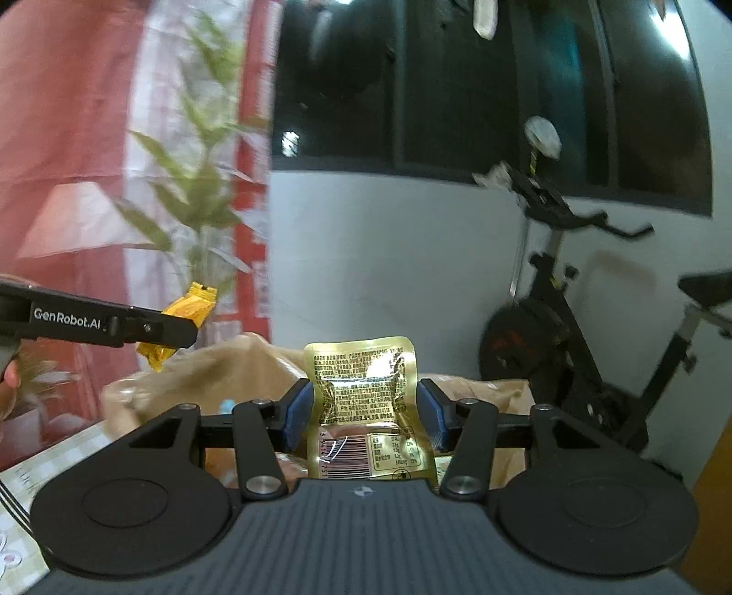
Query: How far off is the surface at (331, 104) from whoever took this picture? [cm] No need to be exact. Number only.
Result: 121
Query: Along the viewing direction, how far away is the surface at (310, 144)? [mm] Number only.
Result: 1217
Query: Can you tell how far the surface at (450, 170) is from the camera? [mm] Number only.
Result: 1385
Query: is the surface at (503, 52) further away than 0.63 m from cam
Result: yes
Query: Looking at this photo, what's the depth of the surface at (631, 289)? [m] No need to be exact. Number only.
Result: 0.95
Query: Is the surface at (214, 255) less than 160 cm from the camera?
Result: yes
